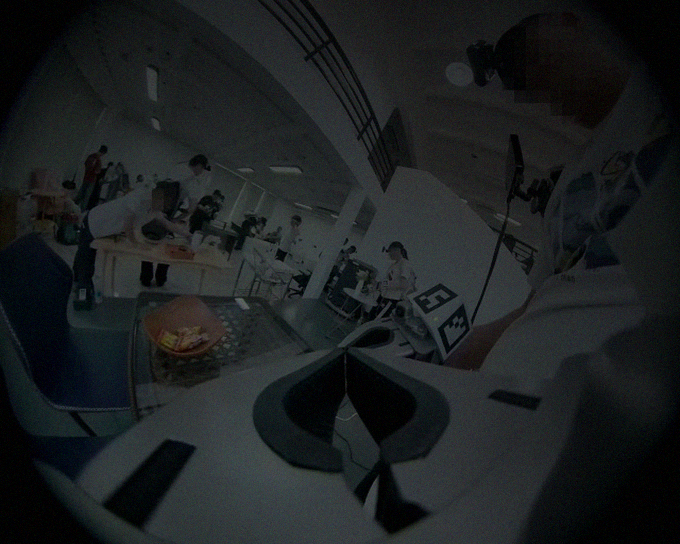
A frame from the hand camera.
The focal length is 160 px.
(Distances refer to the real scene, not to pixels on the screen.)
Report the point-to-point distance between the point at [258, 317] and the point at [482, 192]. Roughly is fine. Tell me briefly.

The distance is about 7.0 m.

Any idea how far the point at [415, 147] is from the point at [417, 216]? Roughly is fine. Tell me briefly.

Just about 2.7 m.

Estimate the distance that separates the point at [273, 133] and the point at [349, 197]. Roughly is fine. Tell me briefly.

approx 1.9 m

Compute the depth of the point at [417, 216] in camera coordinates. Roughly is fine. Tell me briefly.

Approximately 3.2 m.

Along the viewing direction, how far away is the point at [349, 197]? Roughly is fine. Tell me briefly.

It's about 3.1 m away.

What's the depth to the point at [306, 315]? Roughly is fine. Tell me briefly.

Estimated at 2.5 m.

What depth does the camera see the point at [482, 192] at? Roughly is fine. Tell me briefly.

Maybe 4.2 m.

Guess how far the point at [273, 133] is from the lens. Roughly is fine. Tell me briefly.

It's roughly 2.2 m from the lens.

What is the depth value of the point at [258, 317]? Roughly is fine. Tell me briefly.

Looks like 0.7 m.

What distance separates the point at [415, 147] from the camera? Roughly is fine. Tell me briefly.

About 3.9 m from the camera.

